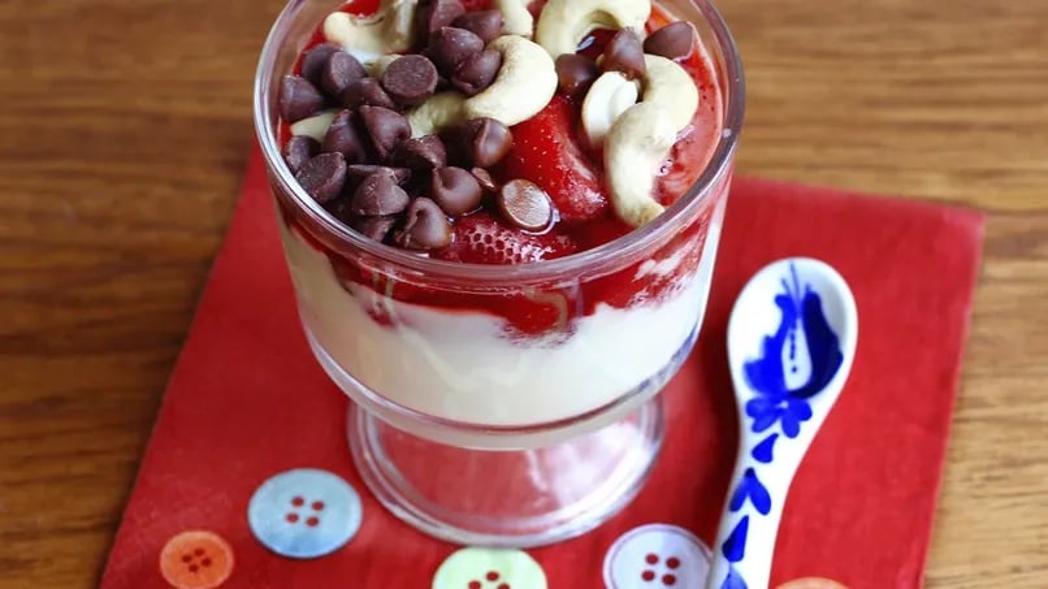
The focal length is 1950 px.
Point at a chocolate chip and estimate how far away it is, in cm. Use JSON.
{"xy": [375, 168], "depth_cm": 33.0}
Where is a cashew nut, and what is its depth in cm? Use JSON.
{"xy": [648, 139], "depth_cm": 33.1}
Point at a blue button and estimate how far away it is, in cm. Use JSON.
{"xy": [304, 514], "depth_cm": 39.5}
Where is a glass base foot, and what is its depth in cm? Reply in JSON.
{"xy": [506, 479], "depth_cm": 41.2}
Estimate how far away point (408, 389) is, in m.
0.351
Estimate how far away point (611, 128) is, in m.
0.335
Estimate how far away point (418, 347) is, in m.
0.337
